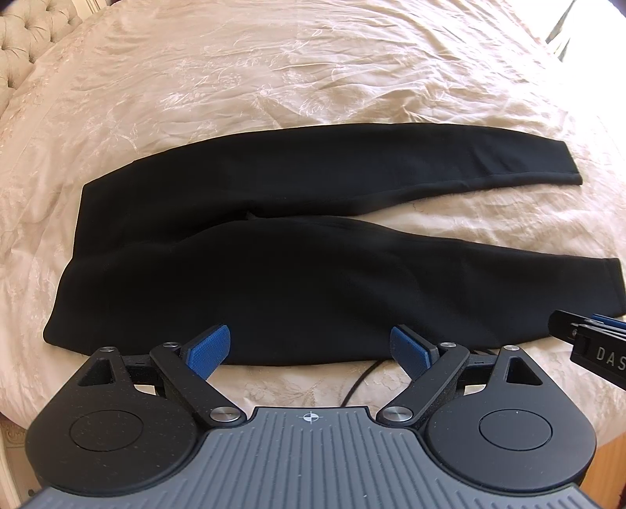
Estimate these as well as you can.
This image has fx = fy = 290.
Which is closer: the cream bedspread at pixel (x=274, y=78), the black pants at pixel (x=297, y=290)?
Pretty sure it's the black pants.
Depth check: is the surface at (x=513, y=452) in front of the surface at (x=355, y=169) from the camera's point of view?
yes
Which object lies further away from the lens, the surface at (x=509, y=464) or the surface at (x=477, y=174)?
I think the surface at (x=477, y=174).
Please report the distance between the lens and the surface at (x=481, y=131). In mm, please. A rough figure will do.
Close to 366 millimeters.
Give me the direct distance from the cream bedspread at pixel (x=274, y=78) to the black pants at pixel (x=297, y=290). In mm, please. A rough figure will do.
approx 362 millimeters
Can you estimate how far the surface at (x=513, y=452) is from the surface at (x=182, y=203), in mm? A rough figure will do.
Looks like 378 millimeters.
Determine whether the surface at (x=182, y=203) is positioned at a distance of less than 200 millimeters from the camera.
no
Please verify whether the lens is less than 540 millimeters from the surface at (x=223, y=244).
yes
